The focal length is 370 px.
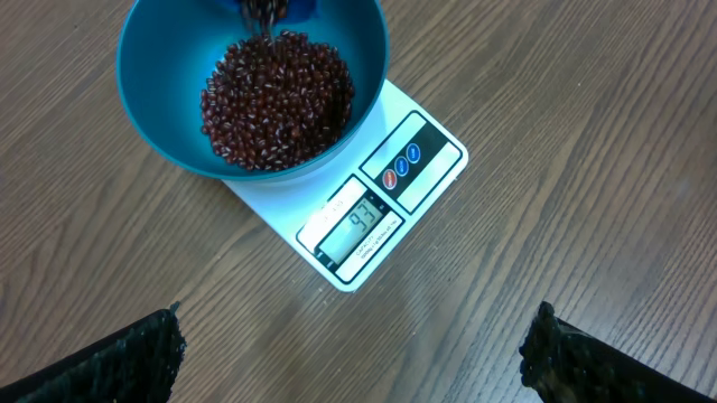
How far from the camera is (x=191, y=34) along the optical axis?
0.874ft

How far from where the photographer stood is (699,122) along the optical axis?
0.311m

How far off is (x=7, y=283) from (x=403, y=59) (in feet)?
1.257

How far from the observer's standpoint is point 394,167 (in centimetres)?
28.9

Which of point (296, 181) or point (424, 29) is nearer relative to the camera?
point (296, 181)

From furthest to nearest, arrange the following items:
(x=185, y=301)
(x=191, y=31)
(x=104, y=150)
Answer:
(x=104, y=150) → (x=185, y=301) → (x=191, y=31)

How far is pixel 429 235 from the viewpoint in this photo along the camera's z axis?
29.6cm

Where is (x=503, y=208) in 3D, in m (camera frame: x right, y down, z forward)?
(0.118, 0.005, 0.300)

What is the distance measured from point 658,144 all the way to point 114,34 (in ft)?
1.644

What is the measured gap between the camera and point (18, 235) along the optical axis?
0.303 metres

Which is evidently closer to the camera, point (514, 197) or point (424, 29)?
point (514, 197)

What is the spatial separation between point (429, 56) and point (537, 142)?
12.2 centimetres

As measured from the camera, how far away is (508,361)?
276 mm

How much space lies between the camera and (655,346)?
276mm

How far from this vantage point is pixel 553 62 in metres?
0.326

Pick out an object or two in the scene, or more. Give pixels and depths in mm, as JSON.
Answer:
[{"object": "wooden table", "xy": [629, 134], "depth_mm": 310}]

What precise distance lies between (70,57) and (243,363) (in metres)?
0.323

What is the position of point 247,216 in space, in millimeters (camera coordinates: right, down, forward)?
(-94, 11, 302)
